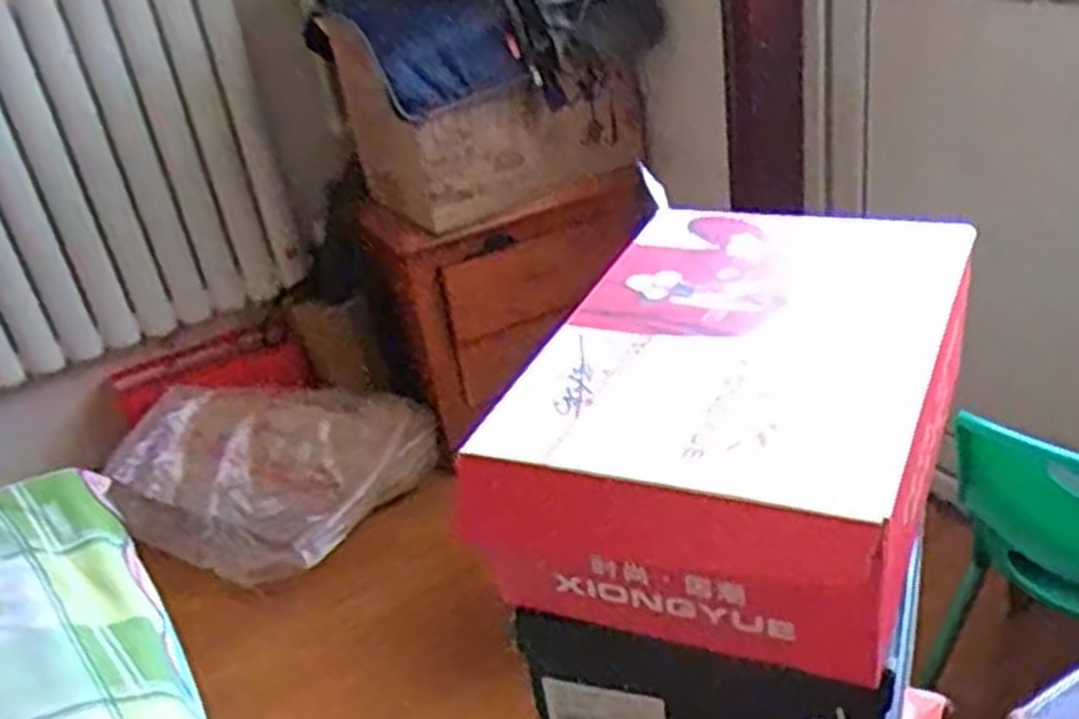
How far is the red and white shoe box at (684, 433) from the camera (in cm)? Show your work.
Opposite edges: (772, 213), (670, 642)
Actual size ≈ 28.3 cm
Apparent size = √((772 − 670)² + (642 − 213)²) = 441 px
Focal length ≈ 1010 px
Distance from the camera = focal length × actual size / apparent size = 1010 × 28.3 / 441 = 64.8 cm
